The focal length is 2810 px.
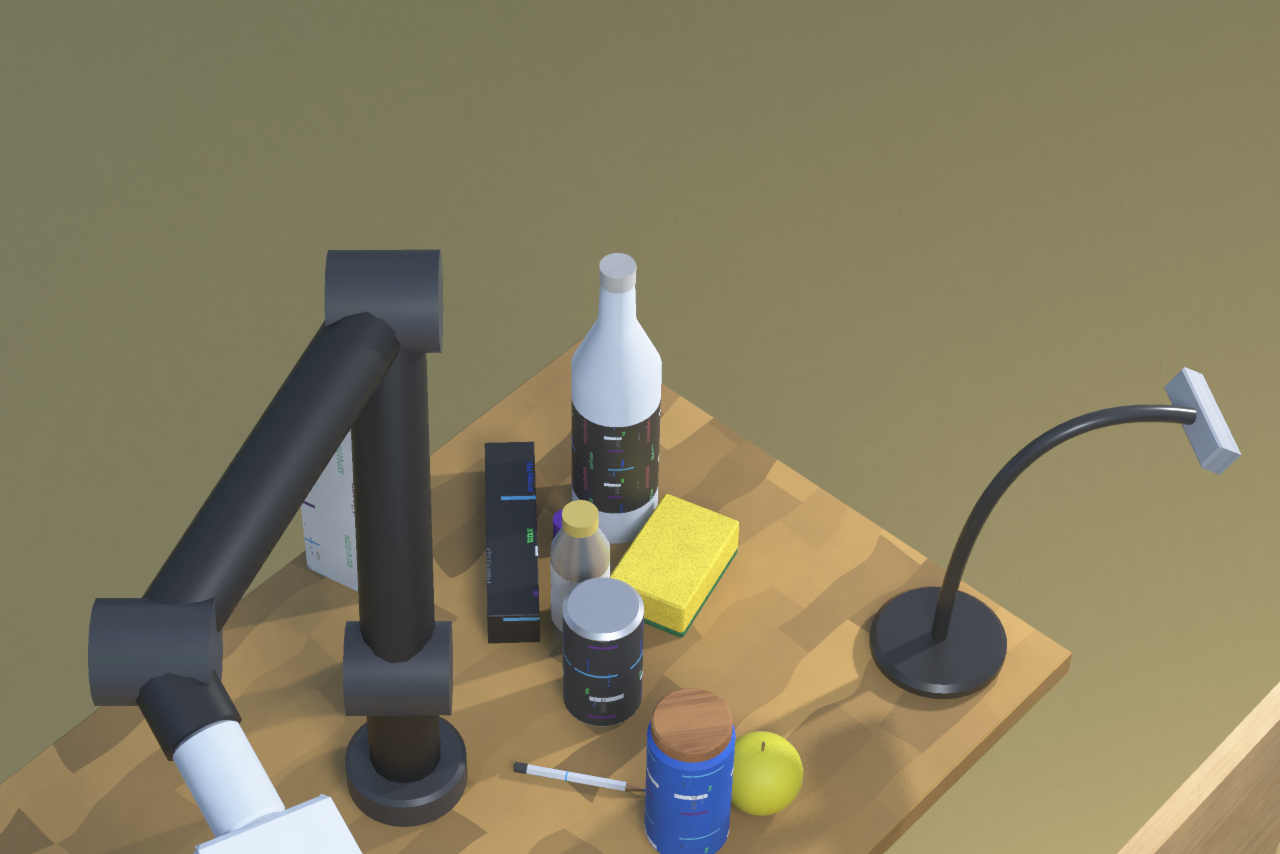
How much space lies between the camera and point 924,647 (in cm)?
237.4

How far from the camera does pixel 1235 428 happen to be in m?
3.553

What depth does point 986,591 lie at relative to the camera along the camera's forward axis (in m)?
3.365

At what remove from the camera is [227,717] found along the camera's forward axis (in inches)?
74.37

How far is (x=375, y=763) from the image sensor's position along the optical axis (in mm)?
2248

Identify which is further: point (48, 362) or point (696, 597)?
point (48, 362)

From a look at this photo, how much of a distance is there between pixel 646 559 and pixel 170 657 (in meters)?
0.614

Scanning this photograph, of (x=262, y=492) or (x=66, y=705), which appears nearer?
(x=262, y=492)

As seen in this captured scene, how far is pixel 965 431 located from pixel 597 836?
1396 mm

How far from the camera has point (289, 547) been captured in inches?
133.67

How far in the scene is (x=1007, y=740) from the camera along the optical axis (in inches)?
126.56

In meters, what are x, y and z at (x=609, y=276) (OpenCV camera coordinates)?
(-0.025, -0.121, 2.268)

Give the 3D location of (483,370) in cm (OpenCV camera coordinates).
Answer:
(-20.0, -7.2, 360.3)

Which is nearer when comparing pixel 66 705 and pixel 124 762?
pixel 124 762

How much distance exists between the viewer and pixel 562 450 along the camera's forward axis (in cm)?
254.6

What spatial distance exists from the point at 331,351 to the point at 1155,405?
67.0 centimetres

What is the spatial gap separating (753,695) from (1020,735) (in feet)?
3.065
